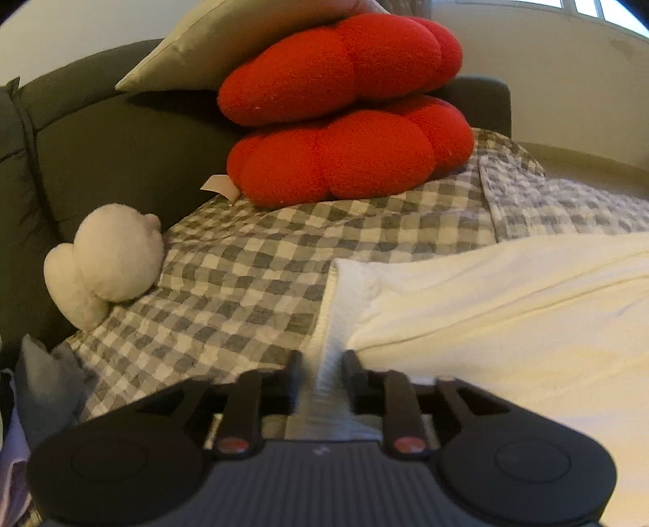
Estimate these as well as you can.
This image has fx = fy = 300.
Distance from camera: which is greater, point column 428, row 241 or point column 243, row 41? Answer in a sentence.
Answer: Of point column 428, row 241 and point column 243, row 41, the one with the larger depth is point column 243, row 41.
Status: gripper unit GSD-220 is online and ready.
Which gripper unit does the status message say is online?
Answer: GSD-220
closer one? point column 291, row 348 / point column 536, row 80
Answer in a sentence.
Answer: Checking point column 291, row 348 against point column 536, row 80, the one with less depth is point column 291, row 348.
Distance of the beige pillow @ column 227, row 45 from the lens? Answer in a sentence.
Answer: The beige pillow @ column 227, row 45 is at a depth of 286 millimeters.
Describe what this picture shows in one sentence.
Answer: A black gripper faces a bed or sofa with a checked cover, a cream cloth, two stacked red cushions with a pale pillow on top, and a white plush toy.
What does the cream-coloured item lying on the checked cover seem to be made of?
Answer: Soft fabric
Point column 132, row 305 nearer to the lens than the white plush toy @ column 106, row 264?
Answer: no
